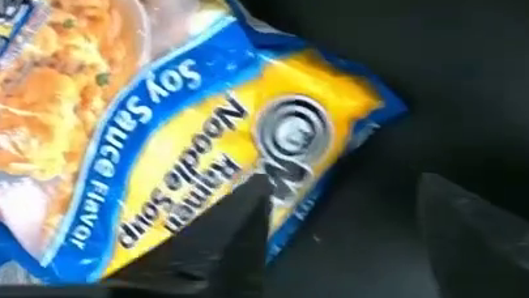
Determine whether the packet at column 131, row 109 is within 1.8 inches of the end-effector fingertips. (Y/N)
N
